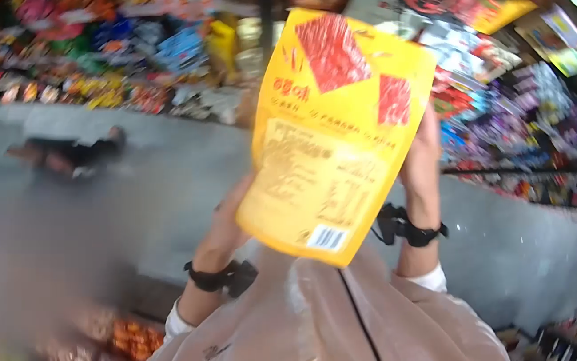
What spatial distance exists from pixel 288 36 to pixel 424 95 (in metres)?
0.150

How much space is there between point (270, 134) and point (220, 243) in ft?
0.505

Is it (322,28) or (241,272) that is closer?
(322,28)

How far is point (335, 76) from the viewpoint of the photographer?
24.9 cm

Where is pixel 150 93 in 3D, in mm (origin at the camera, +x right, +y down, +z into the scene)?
(-768, -501, 1355)

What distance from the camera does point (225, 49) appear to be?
813 mm

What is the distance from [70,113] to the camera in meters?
1.351

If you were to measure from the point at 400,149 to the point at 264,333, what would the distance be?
24.9cm

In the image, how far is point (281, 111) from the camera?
0.862 feet

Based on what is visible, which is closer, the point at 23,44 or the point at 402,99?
the point at 402,99

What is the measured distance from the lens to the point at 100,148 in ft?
4.622

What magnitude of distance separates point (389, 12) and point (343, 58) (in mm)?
463

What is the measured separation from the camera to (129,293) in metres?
1.178

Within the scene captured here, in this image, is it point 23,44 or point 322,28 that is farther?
point 23,44

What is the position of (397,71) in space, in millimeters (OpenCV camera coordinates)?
(111, -106, 241)

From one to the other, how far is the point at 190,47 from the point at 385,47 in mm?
739

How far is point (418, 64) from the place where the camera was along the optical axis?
0.239 m

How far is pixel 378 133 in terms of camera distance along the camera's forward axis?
25.7cm

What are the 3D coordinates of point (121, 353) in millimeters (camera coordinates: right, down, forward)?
(-678, 748, 829)

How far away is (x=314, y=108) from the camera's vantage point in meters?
0.253

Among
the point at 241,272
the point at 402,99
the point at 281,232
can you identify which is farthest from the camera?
the point at 241,272

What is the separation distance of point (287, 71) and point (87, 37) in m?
1.026

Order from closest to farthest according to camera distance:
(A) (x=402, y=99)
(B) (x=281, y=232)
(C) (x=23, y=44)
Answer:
(A) (x=402, y=99) < (B) (x=281, y=232) < (C) (x=23, y=44)
